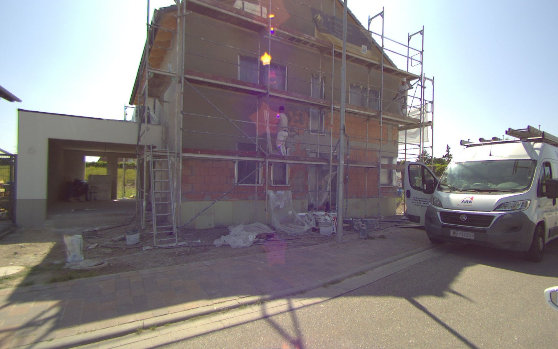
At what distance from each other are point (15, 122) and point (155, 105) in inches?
208

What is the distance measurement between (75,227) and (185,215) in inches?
117

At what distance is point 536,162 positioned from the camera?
591cm

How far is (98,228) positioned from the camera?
798 cm

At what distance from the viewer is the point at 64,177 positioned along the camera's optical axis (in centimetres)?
1493

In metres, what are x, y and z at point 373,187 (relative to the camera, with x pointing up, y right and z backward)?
(-0.48, 4.16, -12.89)

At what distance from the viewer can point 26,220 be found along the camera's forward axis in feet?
27.0

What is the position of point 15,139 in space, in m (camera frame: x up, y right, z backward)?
(1.01, -7.47, -8.05)

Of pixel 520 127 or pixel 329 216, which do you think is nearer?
pixel 520 127

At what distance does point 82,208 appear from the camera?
9695 millimetres

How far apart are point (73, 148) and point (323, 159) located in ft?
44.2

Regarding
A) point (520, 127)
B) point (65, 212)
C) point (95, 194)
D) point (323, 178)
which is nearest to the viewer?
point (520, 127)

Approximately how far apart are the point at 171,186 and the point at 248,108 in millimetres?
3584

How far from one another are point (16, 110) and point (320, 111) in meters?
9.67

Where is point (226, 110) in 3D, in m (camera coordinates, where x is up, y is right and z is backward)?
(2.04, -1.77, -9.20)

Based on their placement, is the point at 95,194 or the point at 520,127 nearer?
the point at 520,127

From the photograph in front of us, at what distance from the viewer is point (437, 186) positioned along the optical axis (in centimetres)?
676

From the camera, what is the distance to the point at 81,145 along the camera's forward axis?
14306 mm

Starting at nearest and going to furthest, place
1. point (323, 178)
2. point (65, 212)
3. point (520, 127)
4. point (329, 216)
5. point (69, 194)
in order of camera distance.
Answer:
point (520, 127) < point (329, 216) < point (65, 212) < point (323, 178) < point (69, 194)

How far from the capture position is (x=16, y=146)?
26.4 feet

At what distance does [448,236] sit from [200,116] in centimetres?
723

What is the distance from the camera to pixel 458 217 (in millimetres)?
5929

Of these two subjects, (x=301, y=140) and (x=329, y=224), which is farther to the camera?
(x=301, y=140)
